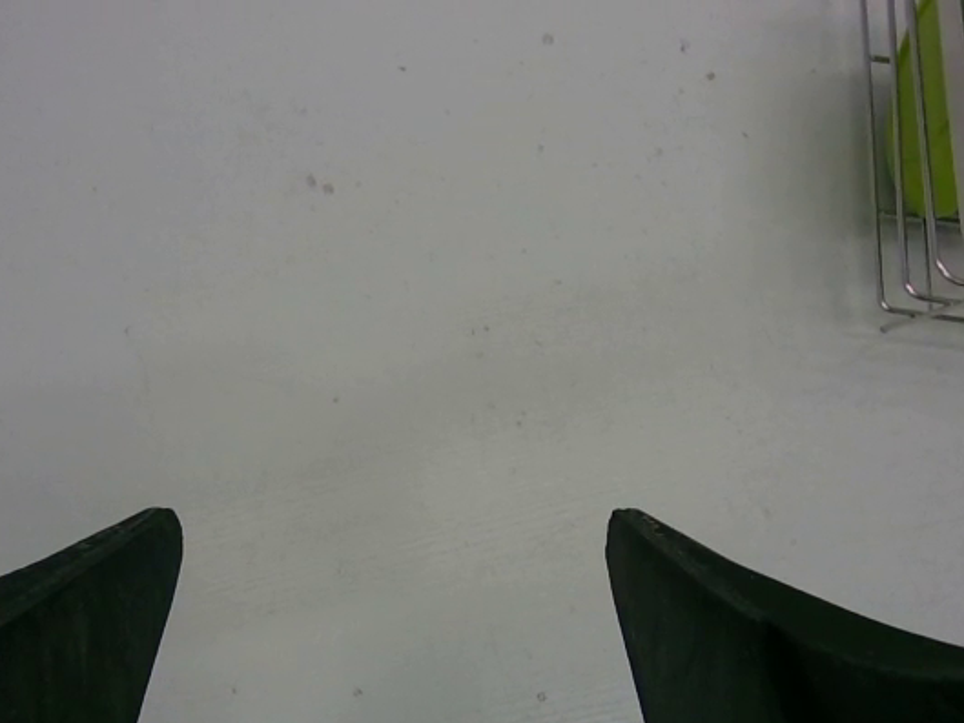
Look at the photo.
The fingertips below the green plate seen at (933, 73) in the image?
yes
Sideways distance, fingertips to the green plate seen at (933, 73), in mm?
right 278 mm
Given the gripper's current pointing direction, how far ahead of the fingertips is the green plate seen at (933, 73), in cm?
30.6 cm
